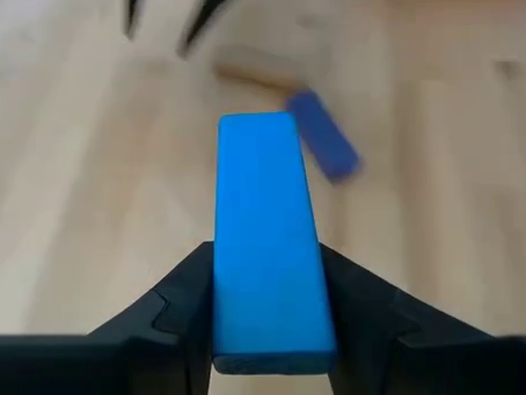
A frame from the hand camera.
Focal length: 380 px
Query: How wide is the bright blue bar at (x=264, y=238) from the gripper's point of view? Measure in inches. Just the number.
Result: 1.0
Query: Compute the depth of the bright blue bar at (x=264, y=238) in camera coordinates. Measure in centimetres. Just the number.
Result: 9.0
